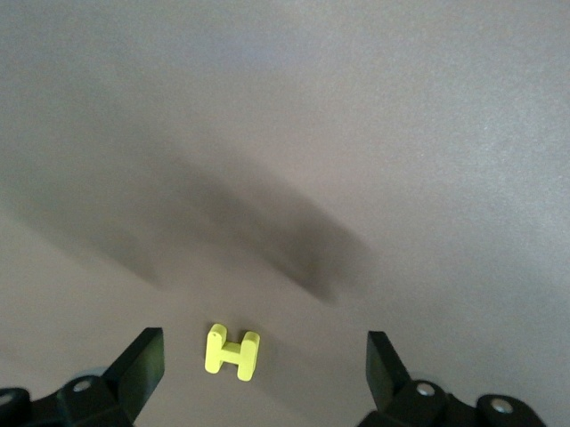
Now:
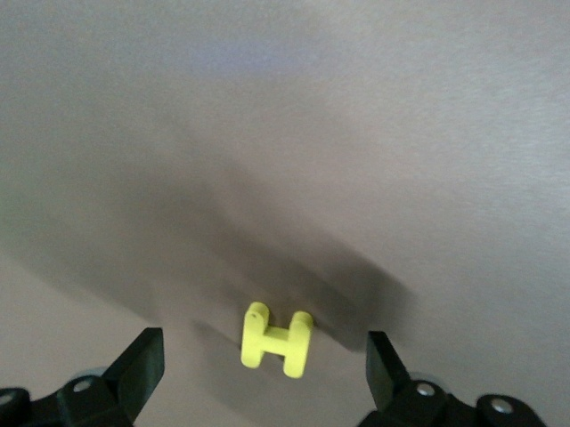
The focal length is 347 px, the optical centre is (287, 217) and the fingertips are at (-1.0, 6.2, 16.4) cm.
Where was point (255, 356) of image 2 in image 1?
[215, 364]
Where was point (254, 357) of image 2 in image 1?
[215, 365]
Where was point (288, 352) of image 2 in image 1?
[240, 362]
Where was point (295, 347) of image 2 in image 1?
[246, 357]
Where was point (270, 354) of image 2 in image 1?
[227, 363]
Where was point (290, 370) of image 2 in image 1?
[242, 375]
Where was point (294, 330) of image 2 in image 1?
[245, 345]
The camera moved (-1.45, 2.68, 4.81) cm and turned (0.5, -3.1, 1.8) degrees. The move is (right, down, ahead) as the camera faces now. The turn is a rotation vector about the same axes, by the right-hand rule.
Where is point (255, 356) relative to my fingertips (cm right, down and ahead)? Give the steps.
Match in image 1: (215, 364)
Lens distortion: small, but the point shifts too little to triangulate reliably
Estimated depth ≈ 15.7 cm
Right of the camera = (x - centre x) · depth / focal length = (255 - 287) · 15.7 / 347 = -1.4 cm
Down from the camera = (y - centre y) · depth / focal length = (356 - 217) · 15.7 / 347 = 6.3 cm
Offset = (right, down, depth) - fingertips = (-1.4, 6.3, 15.7) - (-1.0, 6.2, 16.4) = (-0.4, 0.1, -0.7) cm
Between the fingers? yes
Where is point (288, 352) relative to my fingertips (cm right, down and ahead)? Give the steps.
Match in image 1: (240, 362)
Lens distortion: small
Corrected for the turn = (240, 362) rotated by (-0.5, 3.1, -1.8) degrees = (263, 366)
Disparity in x = 263 - 288 = -25 px
Pixels from centre = 263 - 287 = -24 px
Depth = (focal length · move right - pixels from centre · move ahead) / disparity = (347 · (-1.45) - (-24) · 4.81) / (-25) = (-503.15 - (-115.44)) / (-25) = -387.71 / (-25) = 15.5 cm
Right of the camera = (x - centre x) · depth / focal length = (288 - 287) · 15.5 / 347 = 0.0 cm
Down from the camera = (y - centre y) · depth / focal length = (352 - 217) · 15.5 / 347 = 6.0 cm
Offset = (right, down, depth) - fingertips = (0.0, 6.0, 15.5) - (-1.0, 6.2, 16.4) = (1.0, -0.2, -0.9) cm
Between the fingers? yes
